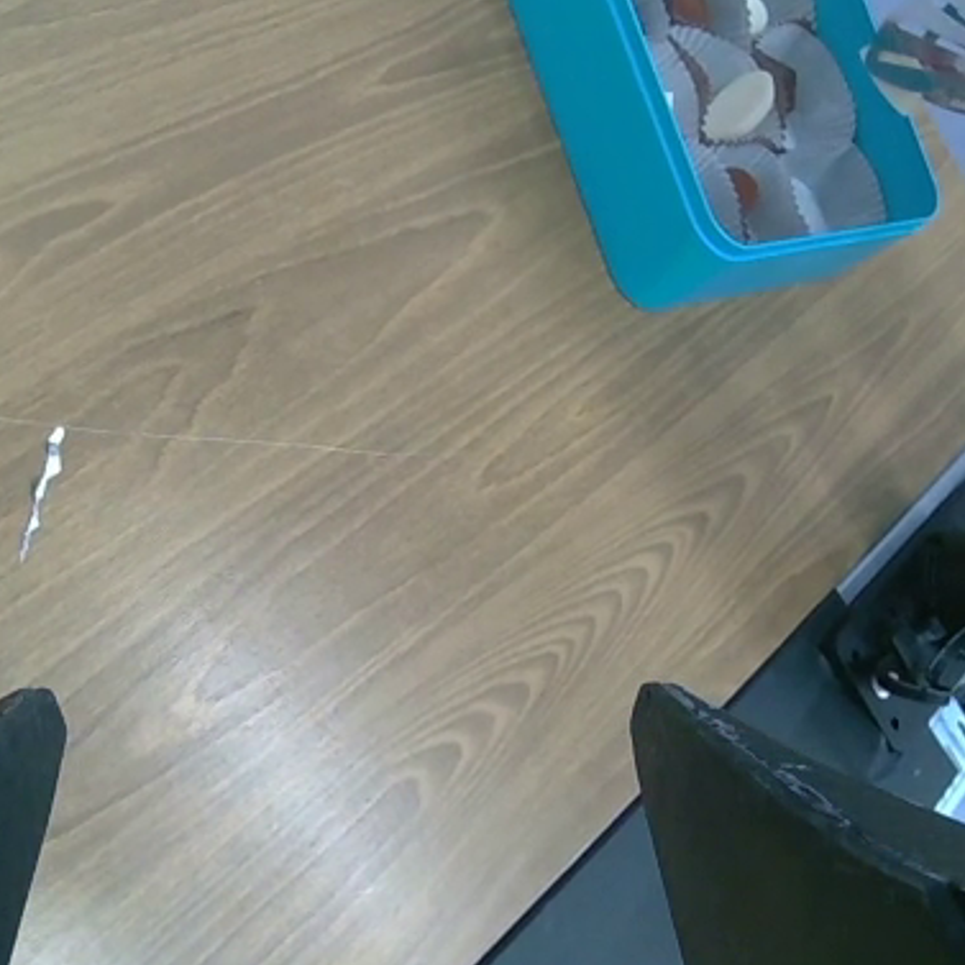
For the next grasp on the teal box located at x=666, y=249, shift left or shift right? Right, as far as I can tell.
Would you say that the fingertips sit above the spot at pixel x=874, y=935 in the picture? Yes.
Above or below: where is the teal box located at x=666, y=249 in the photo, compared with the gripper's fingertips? In the photo, the teal box located at x=666, y=249 is above the gripper's fingertips.
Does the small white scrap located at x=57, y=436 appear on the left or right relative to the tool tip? Looks like left.
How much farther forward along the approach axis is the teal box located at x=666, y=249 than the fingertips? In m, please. The teal box located at x=666, y=249 is 0.315 metres ahead.
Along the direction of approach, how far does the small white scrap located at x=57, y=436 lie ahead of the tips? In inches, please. 6.8 inches or so.
